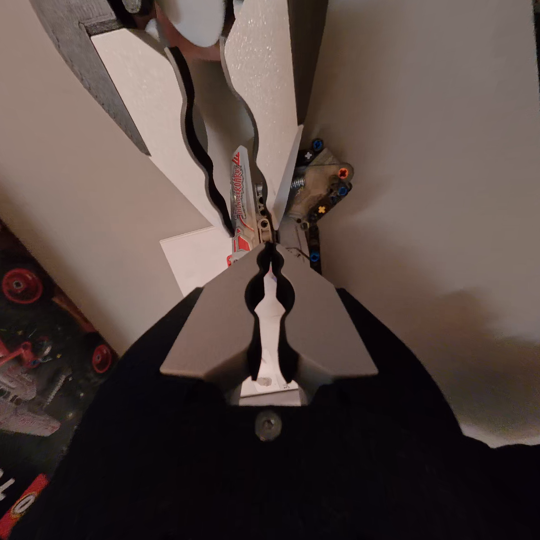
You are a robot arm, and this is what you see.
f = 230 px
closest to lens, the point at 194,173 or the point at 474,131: point at 194,173
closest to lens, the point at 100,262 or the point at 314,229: point at 314,229
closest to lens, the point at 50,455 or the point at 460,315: point at 50,455
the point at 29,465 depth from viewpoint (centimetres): 16.3
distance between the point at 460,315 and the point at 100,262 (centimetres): 34.6
